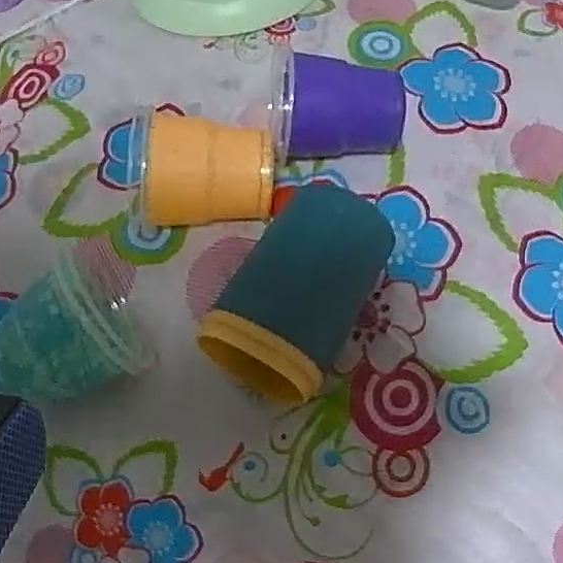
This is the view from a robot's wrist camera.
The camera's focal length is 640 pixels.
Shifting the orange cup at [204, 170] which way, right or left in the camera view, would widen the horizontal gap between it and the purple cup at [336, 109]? left
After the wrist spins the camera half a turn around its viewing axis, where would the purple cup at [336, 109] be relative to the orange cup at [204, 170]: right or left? left
